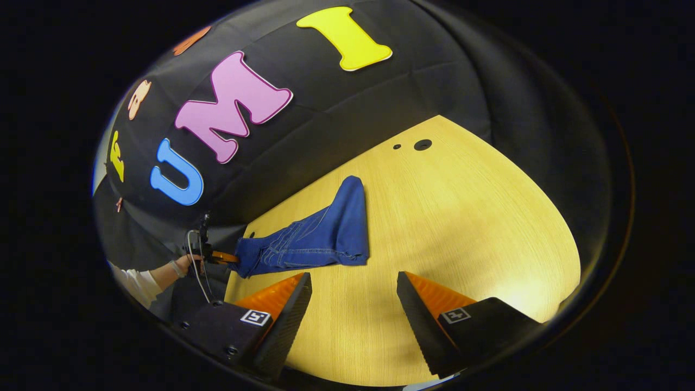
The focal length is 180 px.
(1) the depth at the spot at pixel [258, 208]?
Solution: 763 mm.
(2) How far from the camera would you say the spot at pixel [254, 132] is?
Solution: 447 mm.
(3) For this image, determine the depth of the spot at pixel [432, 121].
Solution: 478 mm.
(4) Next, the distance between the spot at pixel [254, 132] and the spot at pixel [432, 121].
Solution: 574 mm.
